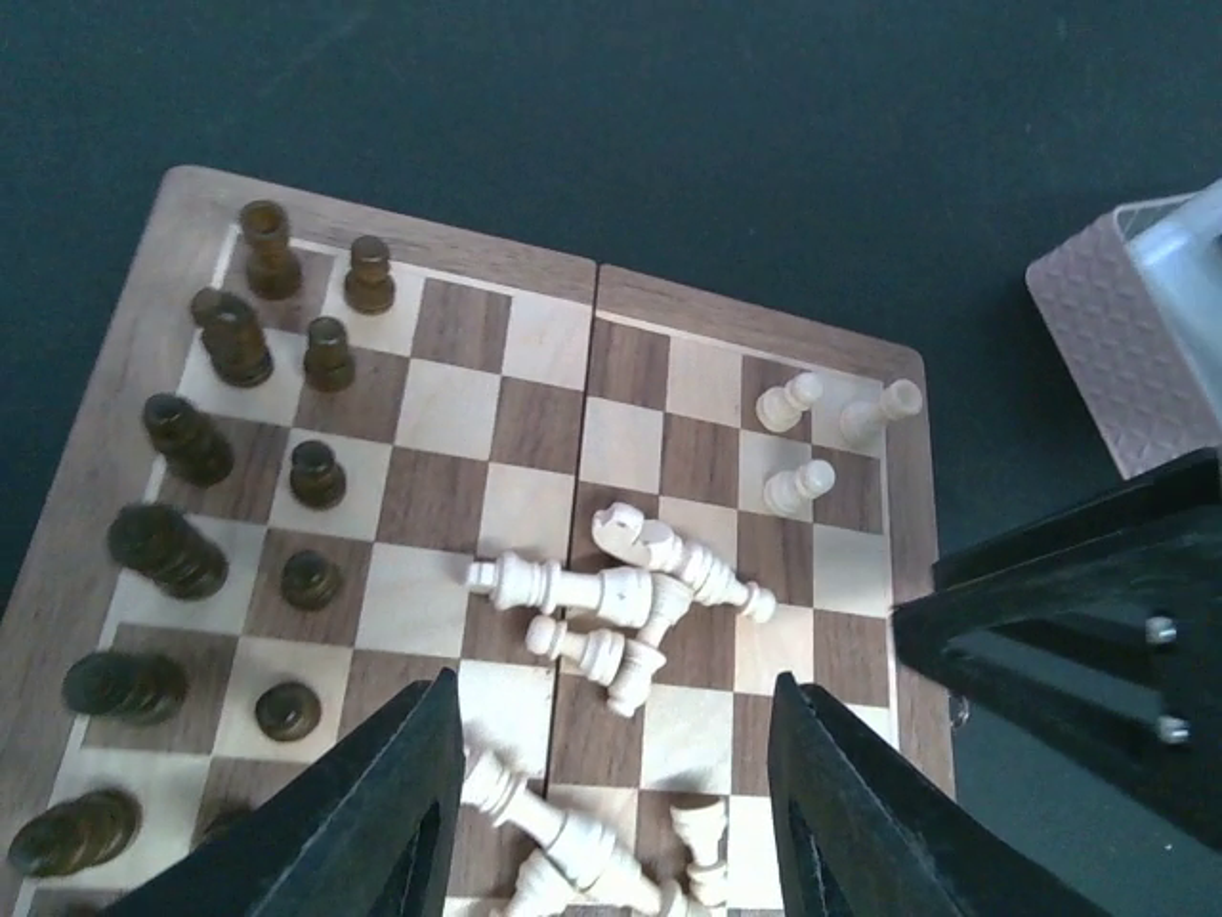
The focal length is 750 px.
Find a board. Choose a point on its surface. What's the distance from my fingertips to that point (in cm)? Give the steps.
Where the fingertips would meet: at (618, 722), depth ≈ 9.6 cm
Board: at (592, 405), depth ≈ 25.5 cm
Forward = object depth - fingertip depth = 25.5 - 9.6 = 15.9 cm
Right of the fingertips ≈ -0.8 cm
Down from the fingertips ≈ -5.3 cm
Total distance = sqrt(forward^2 + right^2 + down^2) = sqrt(15.9^2 + (-0.8)^2 + (-5.3)^2) = 16.8 cm
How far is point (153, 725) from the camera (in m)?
0.188
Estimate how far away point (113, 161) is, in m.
0.256
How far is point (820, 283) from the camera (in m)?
0.340
